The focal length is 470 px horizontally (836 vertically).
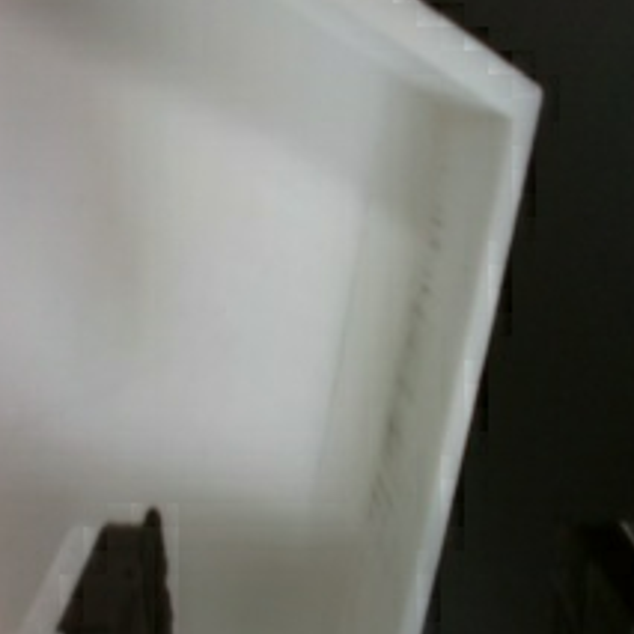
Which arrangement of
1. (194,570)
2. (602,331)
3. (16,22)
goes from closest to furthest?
(16,22) → (194,570) → (602,331)

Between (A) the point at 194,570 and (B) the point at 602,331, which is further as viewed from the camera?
(B) the point at 602,331

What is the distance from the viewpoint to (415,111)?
105 mm

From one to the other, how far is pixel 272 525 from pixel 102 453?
0.125 feet

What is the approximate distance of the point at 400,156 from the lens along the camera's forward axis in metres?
0.11

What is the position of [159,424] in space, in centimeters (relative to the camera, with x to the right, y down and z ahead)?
(-3.4, 1.3, 10.3)

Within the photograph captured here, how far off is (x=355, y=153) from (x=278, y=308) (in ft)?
0.09

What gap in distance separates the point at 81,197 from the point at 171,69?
0.02 m

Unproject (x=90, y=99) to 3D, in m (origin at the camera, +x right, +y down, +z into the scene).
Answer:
(-0.043, -0.023, 0.091)

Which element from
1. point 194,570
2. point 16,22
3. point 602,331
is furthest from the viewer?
point 602,331

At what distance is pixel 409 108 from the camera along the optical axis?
0.10 m

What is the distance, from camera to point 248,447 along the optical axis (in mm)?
108

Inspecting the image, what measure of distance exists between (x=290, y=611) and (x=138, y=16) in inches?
3.24

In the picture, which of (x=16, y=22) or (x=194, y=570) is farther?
(x=194, y=570)

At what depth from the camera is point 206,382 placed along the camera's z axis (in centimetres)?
10.4

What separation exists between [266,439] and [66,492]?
0.137 feet

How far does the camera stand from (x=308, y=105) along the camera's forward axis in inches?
3.95

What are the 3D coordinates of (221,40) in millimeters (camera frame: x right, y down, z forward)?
(-19, -31, 95)

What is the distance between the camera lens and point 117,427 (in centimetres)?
10.1

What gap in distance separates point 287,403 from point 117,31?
55 millimetres

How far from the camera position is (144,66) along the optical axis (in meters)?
0.09

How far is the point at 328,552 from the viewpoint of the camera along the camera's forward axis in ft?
0.38
